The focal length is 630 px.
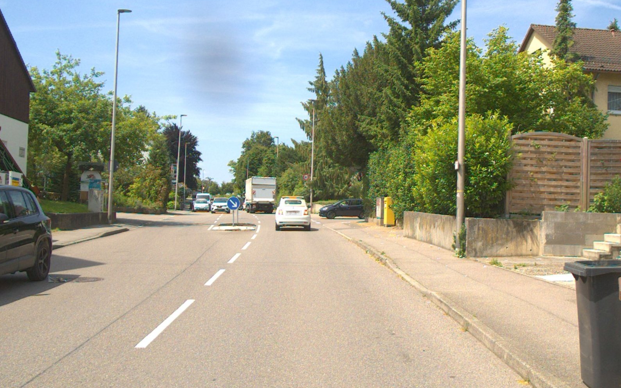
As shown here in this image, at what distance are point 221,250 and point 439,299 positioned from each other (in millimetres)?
9891

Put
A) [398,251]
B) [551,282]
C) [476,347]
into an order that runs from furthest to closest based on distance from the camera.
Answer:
[398,251] > [551,282] > [476,347]

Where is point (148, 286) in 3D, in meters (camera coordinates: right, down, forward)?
(-2.71, 1.47, 10.68)

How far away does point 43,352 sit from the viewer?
619 centimetres

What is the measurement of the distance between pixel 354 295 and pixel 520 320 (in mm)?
3148

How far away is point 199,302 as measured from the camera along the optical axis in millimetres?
9180

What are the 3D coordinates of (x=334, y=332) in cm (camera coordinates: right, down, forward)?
(28, 147, 706)

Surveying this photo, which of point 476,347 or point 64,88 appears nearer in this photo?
point 476,347

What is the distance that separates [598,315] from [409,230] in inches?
691

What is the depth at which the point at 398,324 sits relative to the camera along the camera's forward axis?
7460 millimetres

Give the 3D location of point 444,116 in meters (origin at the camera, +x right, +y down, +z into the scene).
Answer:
(4.33, -2.39, 20.36)

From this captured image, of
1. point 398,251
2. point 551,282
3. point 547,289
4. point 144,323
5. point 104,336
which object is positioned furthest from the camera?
point 398,251

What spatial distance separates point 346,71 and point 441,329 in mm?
28035

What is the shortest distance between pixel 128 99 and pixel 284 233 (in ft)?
40.9

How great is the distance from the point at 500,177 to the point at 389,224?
14.1 metres

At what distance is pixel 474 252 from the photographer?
14797 millimetres

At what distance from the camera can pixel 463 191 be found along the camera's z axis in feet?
49.1

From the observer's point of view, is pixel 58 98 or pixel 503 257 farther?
pixel 58 98

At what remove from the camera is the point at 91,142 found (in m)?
32.9

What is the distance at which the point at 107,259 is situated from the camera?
15198 millimetres

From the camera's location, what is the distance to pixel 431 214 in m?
18.7

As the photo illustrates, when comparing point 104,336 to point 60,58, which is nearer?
point 104,336

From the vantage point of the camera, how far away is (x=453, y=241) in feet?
52.8
